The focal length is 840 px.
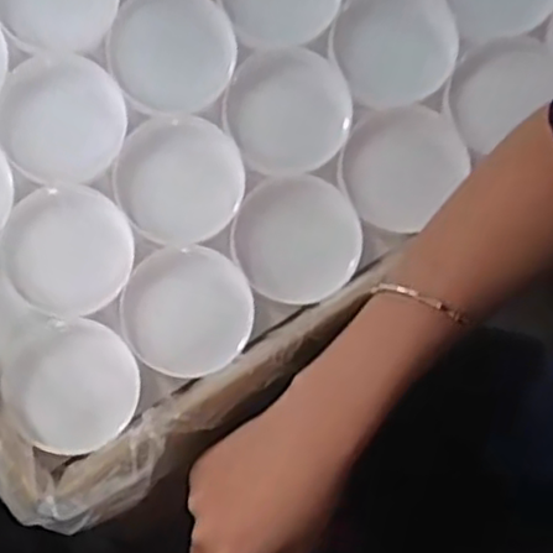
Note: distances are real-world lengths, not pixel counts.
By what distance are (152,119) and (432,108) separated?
17.0 cm

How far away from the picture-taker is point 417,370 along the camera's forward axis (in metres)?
0.444

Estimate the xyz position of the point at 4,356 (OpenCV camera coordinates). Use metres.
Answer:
(-0.160, 0.047, 0.479)

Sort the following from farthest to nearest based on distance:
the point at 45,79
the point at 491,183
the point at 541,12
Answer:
the point at 541,12
the point at 45,79
the point at 491,183

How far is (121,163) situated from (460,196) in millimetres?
196

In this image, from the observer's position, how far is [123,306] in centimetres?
49.0

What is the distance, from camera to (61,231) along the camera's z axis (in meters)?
0.490

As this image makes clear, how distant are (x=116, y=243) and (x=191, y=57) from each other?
0.121 m

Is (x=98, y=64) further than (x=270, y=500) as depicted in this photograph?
Yes

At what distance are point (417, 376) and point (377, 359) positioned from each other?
0.023 meters

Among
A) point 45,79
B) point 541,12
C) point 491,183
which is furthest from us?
point 541,12

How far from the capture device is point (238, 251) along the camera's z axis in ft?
1.702

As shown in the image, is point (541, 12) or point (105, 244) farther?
point (541, 12)

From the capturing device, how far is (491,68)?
551mm

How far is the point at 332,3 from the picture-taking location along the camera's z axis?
53.8 centimetres

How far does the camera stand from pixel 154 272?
50.0cm

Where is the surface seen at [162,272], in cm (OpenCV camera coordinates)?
(-6.9, -0.2, 50.1)

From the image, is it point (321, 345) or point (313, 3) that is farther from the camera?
point (313, 3)

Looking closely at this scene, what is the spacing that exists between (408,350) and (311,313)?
0.213ft

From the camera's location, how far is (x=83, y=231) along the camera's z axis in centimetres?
49.2

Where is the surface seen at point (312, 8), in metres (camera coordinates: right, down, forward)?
(0.022, -0.171, 0.548)

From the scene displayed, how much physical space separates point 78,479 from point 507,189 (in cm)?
26.3

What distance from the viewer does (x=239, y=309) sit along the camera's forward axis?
49.4 cm
